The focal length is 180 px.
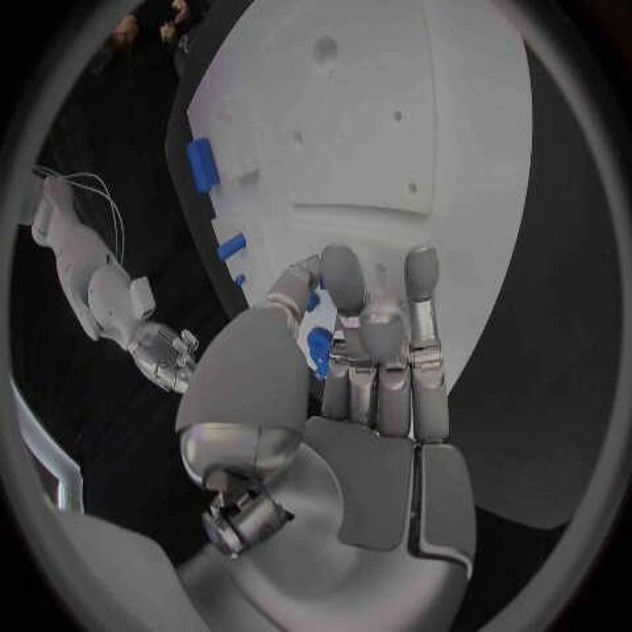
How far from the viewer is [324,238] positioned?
0.141 metres

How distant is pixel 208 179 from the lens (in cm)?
18.9

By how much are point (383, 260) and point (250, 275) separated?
0.207 metres

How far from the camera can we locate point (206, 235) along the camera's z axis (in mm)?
371

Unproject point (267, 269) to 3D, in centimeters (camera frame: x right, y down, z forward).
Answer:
(-6.7, -5.0, 22.3)

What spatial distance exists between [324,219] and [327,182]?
0.091ft

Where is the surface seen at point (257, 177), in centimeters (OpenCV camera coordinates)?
(-6.4, -11.6, 15.6)

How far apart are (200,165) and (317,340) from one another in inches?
9.58

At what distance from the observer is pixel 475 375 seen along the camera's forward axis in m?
0.112

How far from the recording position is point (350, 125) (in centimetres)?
8.0

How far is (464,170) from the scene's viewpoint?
6.1 cm

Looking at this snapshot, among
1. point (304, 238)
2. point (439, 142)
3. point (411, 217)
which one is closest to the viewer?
point (439, 142)

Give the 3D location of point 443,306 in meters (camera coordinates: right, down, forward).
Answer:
(0.083, -0.006, 0.105)

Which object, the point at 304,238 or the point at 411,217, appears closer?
the point at 411,217

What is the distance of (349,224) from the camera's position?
0.124m

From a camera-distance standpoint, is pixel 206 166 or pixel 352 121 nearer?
pixel 352 121

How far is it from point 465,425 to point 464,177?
187 millimetres

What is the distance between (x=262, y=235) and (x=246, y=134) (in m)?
0.093

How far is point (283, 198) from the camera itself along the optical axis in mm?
150

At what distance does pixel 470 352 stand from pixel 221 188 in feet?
1.068

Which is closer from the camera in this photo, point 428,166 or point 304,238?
point 428,166

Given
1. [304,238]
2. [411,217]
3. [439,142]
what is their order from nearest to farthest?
1. [439,142]
2. [411,217]
3. [304,238]

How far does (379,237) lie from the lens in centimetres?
11.2
